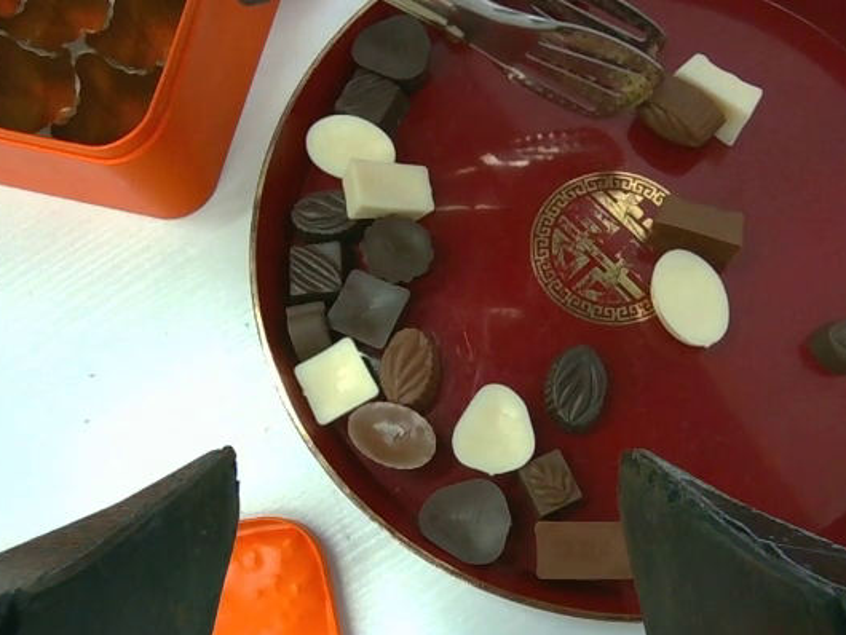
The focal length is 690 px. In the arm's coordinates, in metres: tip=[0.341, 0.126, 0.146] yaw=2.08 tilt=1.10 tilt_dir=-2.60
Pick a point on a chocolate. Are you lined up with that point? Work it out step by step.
Chocolate: at (466, 514)
Going straight down, the gripper lands at: (447, 494)
Error right in the picture ≈ 0.007 m
Error up in the picture ≈ -0.007 m
Picture right, in the arm's axes = (cos(yaw), sin(yaw)) = (cos(2.08), sin(2.08)) = (-0.487, 0.873)
Picture up, in the arm's axes = (-sin(yaw), cos(yaw)) = (-0.873, -0.487)
Move = error right × picture right + error up × picture up = 0.007 × (-0.487, 0.873) + (-0.007) × (-0.873, -0.487) = (0.003, 0.010) m
Target = tip + move = (0.341, 0.126) + (0.003, 0.010) = (0.344, 0.136) m
Distance to move = √(0.003² + 0.010²) = 0.010 m
Lined up (within 0.02 m)? 0.010 < 0.02, so yes
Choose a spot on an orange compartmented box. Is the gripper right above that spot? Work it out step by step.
Orange compartmented box: at (66, 99)
Going straight down, the gripper lands at: (447, 494)
Error right in the picture ≈ -0.175 m
Error up in the picture ≈ 0.179 m
Picture right, in the arm's axes = (cos(yaw), sin(yaw)) = (cos(2.08), sin(2.08)) = (-0.487, 0.873)
Picture up, in the arm's axes = (-sin(yaw), cos(yaw)) = (-0.873, -0.487)
Move = error right × picture right + error up × picture up = -0.175 × (-0.487, 0.873) + 0.179 × (-0.873, -0.487) = (-0.071, -0.240) m
Target = tip + move = (0.341, 0.126) + (-0.071, -0.240) = (0.270, -0.114) m
Distance to move = √((-0.071)² + (-0.240)²) = 0.250 m
Lined up (within 0.02 m)? 0.250 ≥ 0.02, so no
